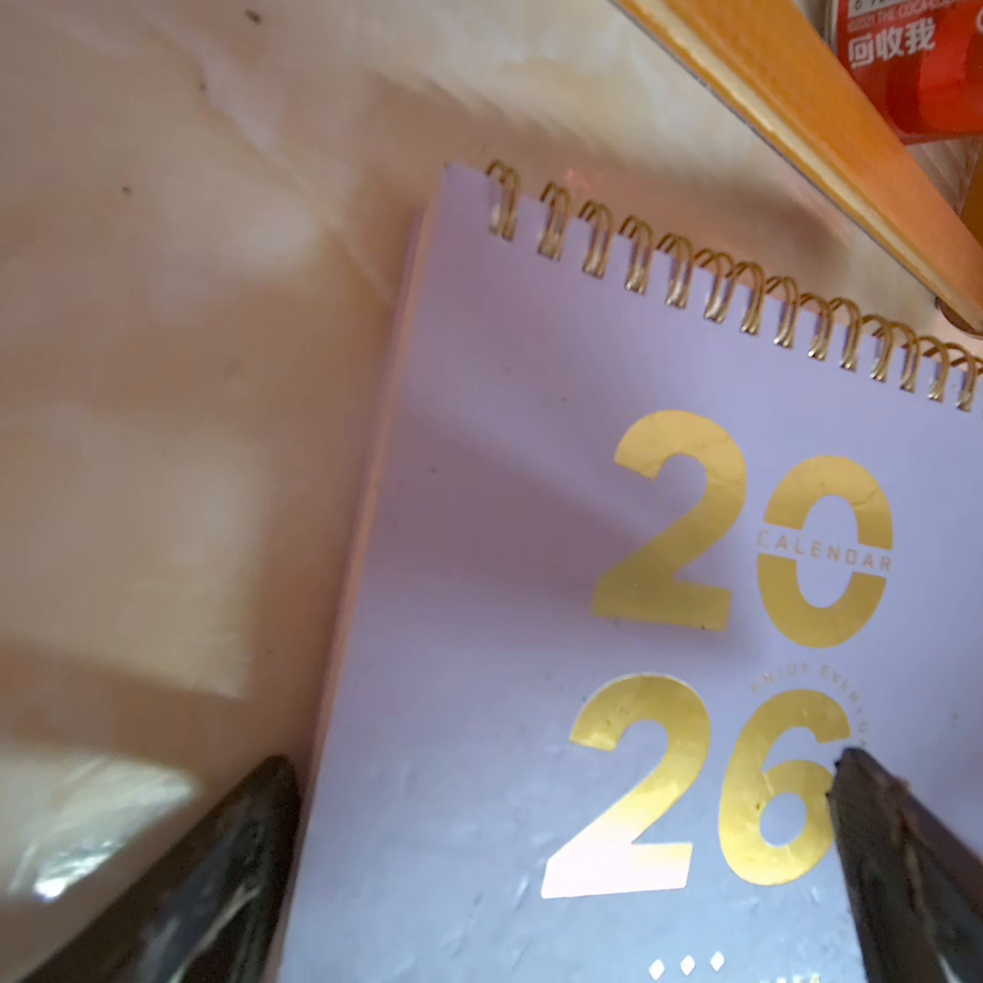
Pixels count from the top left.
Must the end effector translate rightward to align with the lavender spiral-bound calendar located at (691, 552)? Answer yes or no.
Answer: yes
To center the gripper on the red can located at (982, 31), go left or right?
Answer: right
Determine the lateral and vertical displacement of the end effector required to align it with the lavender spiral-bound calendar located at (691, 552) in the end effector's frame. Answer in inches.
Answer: right by 1.0 inches, up by 0.9 inches
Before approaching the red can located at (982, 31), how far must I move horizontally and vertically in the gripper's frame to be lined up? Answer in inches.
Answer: right by 3.8 inches, up by 4.2 inches
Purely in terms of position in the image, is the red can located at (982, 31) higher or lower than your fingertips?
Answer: higher
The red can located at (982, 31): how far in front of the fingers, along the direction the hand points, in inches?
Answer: 3.8 inches
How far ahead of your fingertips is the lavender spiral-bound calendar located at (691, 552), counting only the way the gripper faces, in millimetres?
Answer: 28 millimetres
